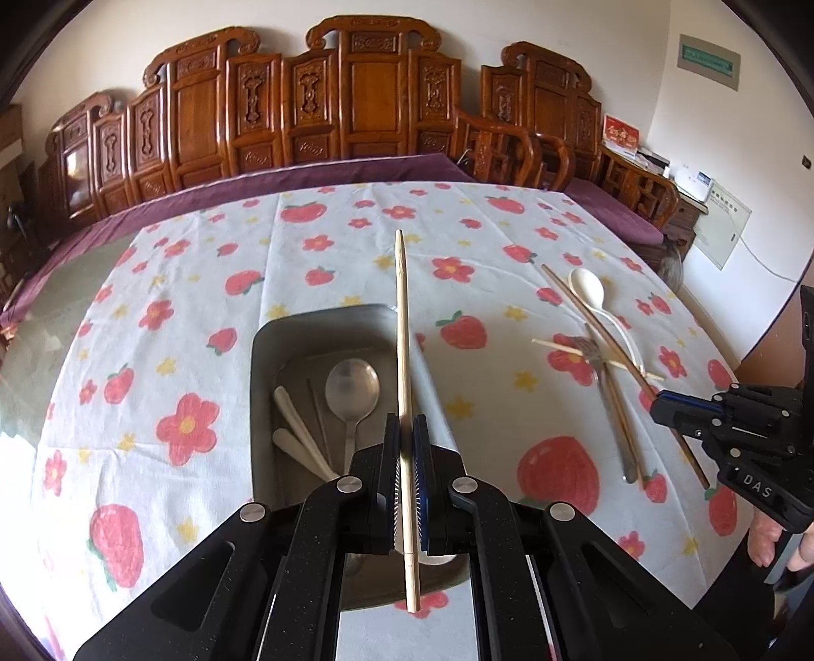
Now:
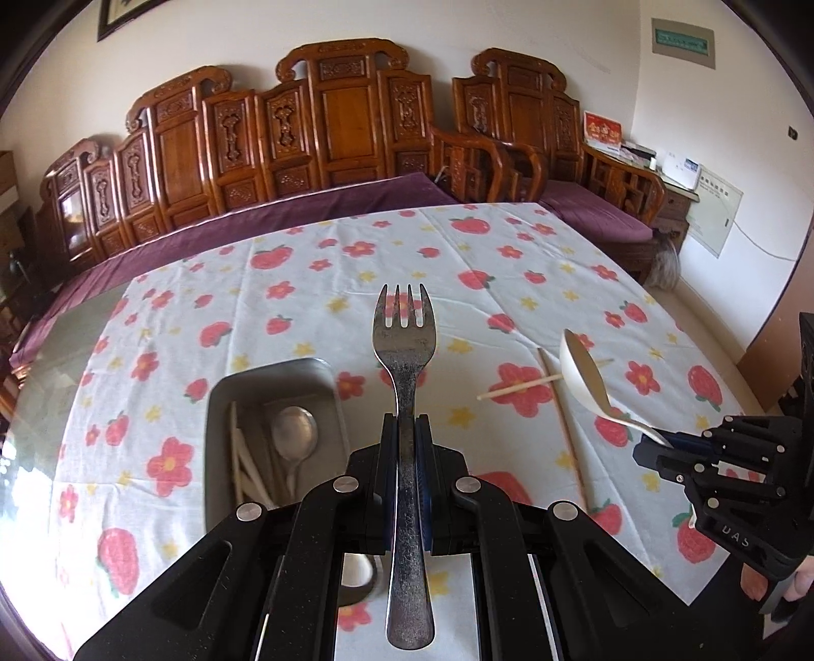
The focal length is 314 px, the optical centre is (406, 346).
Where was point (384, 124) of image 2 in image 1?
[411, 102]
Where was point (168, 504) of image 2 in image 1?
[184, 474]
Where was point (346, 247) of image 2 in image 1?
[385, 209]
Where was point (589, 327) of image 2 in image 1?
[625, 311]
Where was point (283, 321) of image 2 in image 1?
[325, 273]
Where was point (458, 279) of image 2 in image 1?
[503, 252]
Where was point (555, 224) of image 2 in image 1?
[583, 215]
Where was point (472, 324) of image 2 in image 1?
[523, 294]
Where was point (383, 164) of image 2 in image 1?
[405, 142]
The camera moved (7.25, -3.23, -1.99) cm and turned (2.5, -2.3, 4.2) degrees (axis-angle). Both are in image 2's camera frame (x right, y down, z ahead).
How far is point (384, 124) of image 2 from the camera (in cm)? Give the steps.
In image 1: (411, 102)
Lens distortion: too large to triangulate
Depth by eye ~ 100.2 cm
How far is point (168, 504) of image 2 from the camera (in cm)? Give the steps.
In image 1: (184, 474)
Lens distortion: too large to triangulate
Depth by eye ~ 21.2 cm
